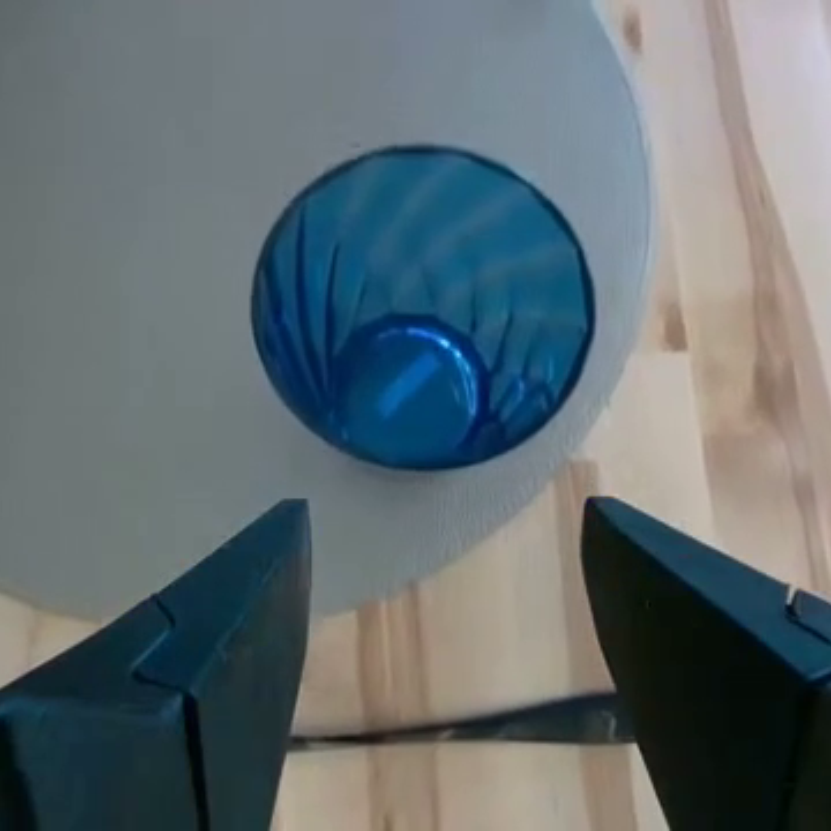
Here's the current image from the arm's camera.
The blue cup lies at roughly 30.1 cm from the camera.
